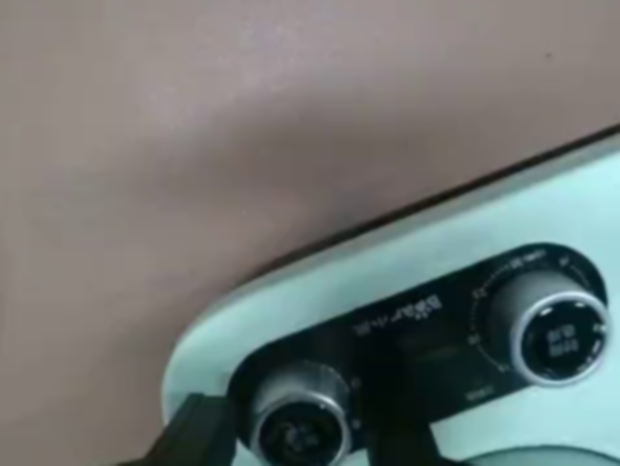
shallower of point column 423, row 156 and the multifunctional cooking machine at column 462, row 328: the multifunctional cooking machine at column 462, row 328
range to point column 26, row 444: 0.24 m
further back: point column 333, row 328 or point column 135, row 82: point column 135, row 82
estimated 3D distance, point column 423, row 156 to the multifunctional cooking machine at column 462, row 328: 0.08 m
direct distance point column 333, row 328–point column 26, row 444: 0.17 m
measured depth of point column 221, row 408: 0.14 m
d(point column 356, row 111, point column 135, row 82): 0.09 m
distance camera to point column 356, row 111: 0.20 m
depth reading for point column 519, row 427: 0.17 m
